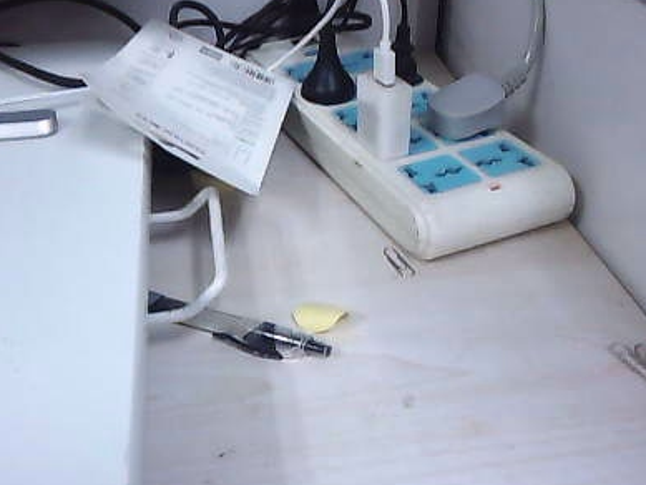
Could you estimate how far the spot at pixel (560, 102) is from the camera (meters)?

About 0.446 m.

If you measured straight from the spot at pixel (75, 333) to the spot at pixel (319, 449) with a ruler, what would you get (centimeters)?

Approximately 10.6 cm.

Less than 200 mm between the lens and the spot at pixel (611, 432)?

No.

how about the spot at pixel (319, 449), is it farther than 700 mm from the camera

No.

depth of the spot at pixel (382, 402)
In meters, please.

0.324 m from the camera.

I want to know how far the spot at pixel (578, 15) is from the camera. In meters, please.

0.418 m, roughly.

